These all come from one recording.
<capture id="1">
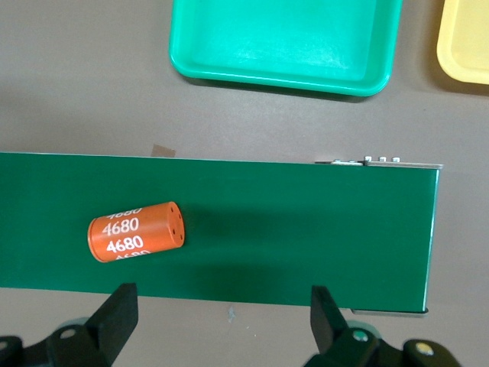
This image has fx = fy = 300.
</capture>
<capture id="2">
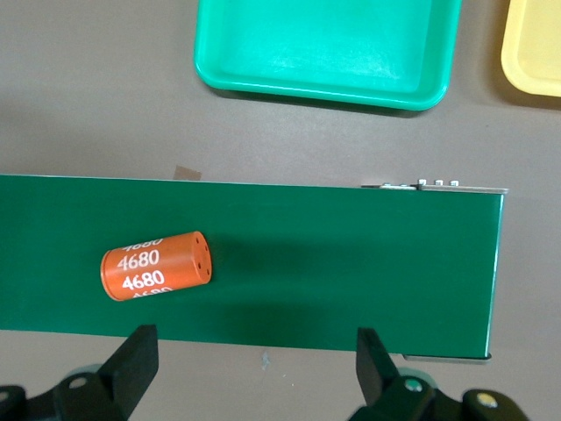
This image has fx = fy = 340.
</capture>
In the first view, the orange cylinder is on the left.
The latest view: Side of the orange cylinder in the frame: left.
